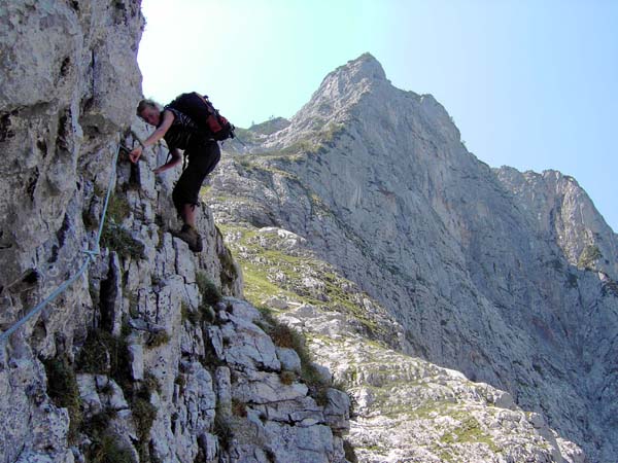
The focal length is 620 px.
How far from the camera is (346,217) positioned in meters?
75.8

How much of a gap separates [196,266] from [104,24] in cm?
843

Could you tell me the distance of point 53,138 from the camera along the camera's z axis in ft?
21.3

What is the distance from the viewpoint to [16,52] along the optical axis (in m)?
5.66

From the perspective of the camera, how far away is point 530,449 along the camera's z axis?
2389 centimetres

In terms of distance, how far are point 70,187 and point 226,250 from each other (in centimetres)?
1372

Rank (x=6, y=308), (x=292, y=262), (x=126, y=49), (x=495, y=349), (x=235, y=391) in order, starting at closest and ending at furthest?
(x=6, y=308) → (x=126, y=49) → (x=235, y=391) → (x=292, y=262) → (x=495, y=349)

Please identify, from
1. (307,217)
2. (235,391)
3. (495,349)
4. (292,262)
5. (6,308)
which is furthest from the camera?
(495,349)

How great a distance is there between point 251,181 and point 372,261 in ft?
51.4

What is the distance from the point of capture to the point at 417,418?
25.4 metres

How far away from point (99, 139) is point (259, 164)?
6372cm

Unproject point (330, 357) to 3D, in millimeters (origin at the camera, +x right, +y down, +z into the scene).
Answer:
(978, 5843, 28906)

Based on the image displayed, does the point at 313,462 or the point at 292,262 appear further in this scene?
the point at 292,262

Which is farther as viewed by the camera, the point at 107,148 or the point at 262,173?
the point at 262,173

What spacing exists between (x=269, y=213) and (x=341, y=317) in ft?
80.6

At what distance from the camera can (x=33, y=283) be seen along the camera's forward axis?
6.54 meters

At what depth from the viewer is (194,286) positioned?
46.4 feet

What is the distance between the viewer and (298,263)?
44125 mm

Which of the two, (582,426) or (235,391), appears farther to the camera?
(582,426)

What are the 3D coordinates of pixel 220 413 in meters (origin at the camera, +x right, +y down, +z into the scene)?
(-1.71, 3.53, 12.11)

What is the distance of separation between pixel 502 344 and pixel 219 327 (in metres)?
67.8

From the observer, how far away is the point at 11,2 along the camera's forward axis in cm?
562

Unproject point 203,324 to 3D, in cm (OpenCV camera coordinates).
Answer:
(-231, 204, 1369)
